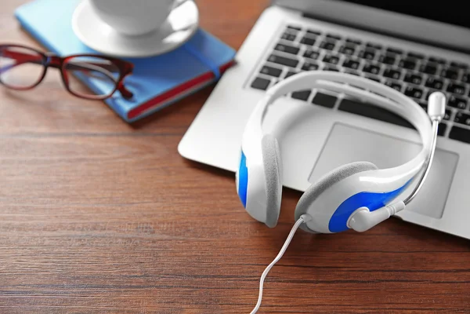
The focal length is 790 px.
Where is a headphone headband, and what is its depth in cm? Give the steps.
Pixel: (341, 86)
Opposite edges: (262, 99), (428, 119)
Size in pixels = √((428 − 262)² + (119 − 99)²) = 167 px
Actual size ≈ 14.2 cm
Distance from the camera = focal length × actual size ÷ size in pixels = 790 × 14.2 ÷ 167 = 67.2 cm
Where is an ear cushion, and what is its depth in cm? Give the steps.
Pixel: (272, 178)
Opposite edges: (269, 134), (274, 226)
Size in pixels = √((274 − 269)² + (226 − 134)²) = 92 px
Actual size ≈ 6.8 cm
Distance from the camera = focal length × actual size ÷ size in pixels = 790 × 6.8 ÷ 92 = 58.4 cm
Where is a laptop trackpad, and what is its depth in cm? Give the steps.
Pixel: (387, 158)
Opposite edges: (327, 140), (450, 186)
Size in pixels = √((450 − 327)² + (186 − 140)²) = 131 px
Actual size ≈ 10.9 cm
Distance from the camera = focal length × actual size ÷ size in pixels = 790 × 10.9 ÷ 131 = 65.7 cm
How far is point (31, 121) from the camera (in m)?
0.702
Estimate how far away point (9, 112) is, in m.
0.711
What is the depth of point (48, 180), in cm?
65.3
